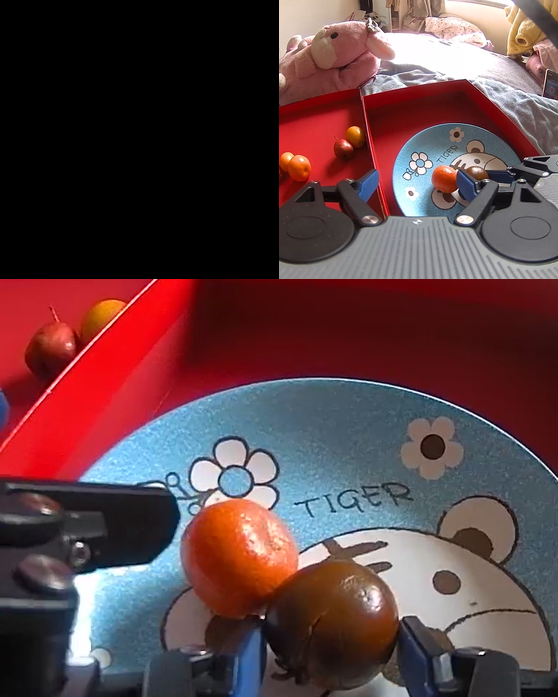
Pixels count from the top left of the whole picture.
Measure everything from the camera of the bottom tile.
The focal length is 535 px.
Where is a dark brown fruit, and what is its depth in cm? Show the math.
Location: (331, 623)
Edge pixels: (287, 671), (381, 578)
Size in the image = √((381 − 287)² + (671 − 578)²) = 132 px
Real size ≈ 3.4 cm
Distance from the camera = focal length × real size ÷ size in the image = 535 × 3.4 ÷ 132 = 13.8 cm
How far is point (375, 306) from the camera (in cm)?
29.1
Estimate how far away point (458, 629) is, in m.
0.183
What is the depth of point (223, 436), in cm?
22.8
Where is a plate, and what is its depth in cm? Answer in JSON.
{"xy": [496, 437], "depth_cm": 20.8}
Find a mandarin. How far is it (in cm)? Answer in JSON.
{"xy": [238, 555], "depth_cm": 14.8}
